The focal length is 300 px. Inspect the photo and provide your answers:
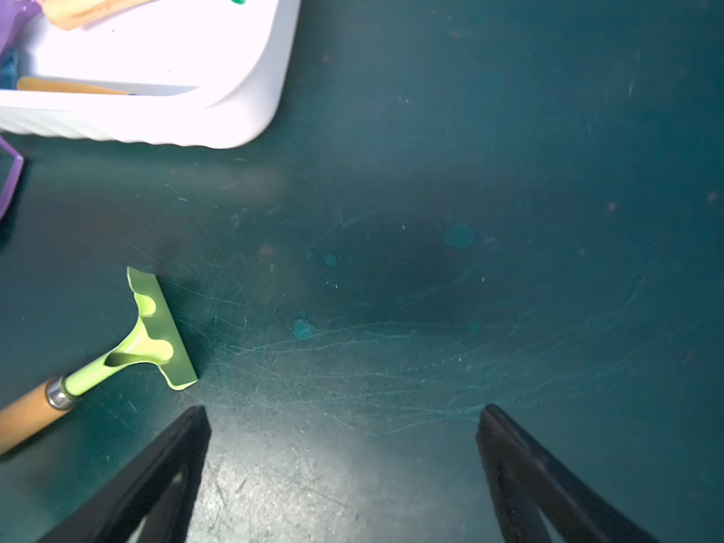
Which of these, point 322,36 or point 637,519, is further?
point 322,36

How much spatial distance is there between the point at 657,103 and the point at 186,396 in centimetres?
37.1

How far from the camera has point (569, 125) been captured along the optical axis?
22.4cm

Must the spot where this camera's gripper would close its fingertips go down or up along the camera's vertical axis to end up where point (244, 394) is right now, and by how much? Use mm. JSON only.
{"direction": "down", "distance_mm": 26}

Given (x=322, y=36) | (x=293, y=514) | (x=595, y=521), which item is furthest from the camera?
(x=322, y=36)

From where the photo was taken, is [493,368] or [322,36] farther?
[322,36]

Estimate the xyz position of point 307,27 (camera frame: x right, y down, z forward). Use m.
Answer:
(-0.044, -0.182, 0.235)

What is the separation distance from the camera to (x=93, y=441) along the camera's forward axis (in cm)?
18.6

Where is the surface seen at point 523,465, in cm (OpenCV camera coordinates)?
(3.9, 4.4, 8.0)

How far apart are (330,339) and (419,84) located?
18.5cm

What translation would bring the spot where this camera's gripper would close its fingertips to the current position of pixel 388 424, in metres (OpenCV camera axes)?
(0.023, 0.039, 0.095)

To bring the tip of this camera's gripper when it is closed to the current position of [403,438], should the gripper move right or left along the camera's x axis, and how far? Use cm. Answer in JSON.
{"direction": "right", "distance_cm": 3.2}

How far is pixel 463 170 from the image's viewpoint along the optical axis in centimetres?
21.8

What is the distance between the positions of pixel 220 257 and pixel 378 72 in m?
0.174

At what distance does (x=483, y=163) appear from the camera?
21.9 centimetres

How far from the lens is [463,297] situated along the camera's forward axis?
0.204 m

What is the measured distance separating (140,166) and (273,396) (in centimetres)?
19.0

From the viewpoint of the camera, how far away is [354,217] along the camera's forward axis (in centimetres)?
21.2

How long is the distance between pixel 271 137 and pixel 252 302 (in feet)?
0.377

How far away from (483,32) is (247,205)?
21.6cm

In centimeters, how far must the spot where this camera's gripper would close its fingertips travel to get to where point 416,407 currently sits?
10.9

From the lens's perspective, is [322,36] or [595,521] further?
[322,36]

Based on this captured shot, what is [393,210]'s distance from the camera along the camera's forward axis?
0.700ft

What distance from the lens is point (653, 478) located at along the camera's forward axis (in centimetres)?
18.9

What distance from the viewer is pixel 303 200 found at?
0.214 metres

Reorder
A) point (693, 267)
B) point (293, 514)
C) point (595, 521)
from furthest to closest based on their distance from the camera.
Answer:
1. point (693, 267)
2. point (293, 514)
3. point (595, 521)

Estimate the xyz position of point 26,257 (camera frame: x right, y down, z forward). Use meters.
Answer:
(-0.252, -0.010, 0.205)
